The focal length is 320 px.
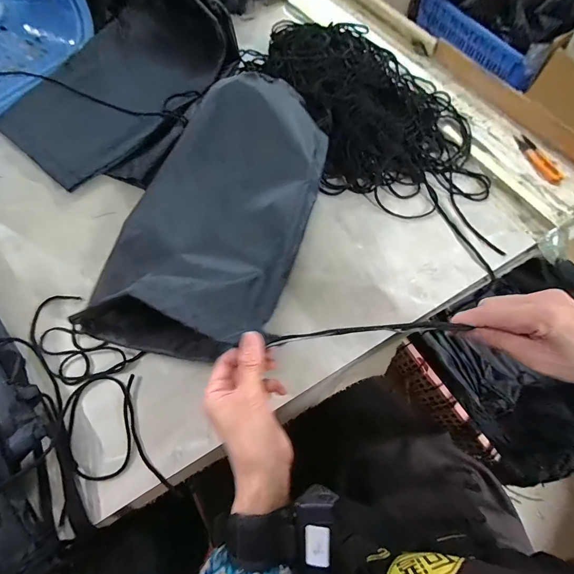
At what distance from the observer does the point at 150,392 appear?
1.209 ft

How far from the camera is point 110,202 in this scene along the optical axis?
489 millimetres

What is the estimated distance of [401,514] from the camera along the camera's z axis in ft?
1.28

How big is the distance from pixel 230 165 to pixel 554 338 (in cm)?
40.8

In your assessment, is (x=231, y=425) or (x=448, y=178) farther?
(x=448, y=178)

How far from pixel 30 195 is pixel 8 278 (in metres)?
0.15

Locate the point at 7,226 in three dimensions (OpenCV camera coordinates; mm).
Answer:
(-420, -89, 466)

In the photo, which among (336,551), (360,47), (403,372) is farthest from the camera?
(403,372)

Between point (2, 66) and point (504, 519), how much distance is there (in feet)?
3.69

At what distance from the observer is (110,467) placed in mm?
332

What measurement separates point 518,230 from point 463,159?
5.44 inches

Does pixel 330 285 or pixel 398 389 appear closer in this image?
pixel 330 285

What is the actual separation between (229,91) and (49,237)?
1.111 ft

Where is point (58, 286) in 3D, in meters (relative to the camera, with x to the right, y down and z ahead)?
(-0.313, 0.000, 0.425)

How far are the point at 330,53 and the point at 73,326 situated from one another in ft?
1.79

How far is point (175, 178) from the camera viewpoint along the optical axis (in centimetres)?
46.6

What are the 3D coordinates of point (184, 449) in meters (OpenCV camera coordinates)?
(-0.114, 0.181, 0.345)

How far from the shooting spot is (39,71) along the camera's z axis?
0.59m

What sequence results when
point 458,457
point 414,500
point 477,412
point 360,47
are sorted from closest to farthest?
point 414,500 → point 458,457 → point 360,47 → point 477,412

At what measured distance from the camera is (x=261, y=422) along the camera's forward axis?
0.27 m

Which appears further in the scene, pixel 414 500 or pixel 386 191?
pixel 386 191

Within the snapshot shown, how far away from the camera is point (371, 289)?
1.411ft

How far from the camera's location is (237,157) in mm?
458
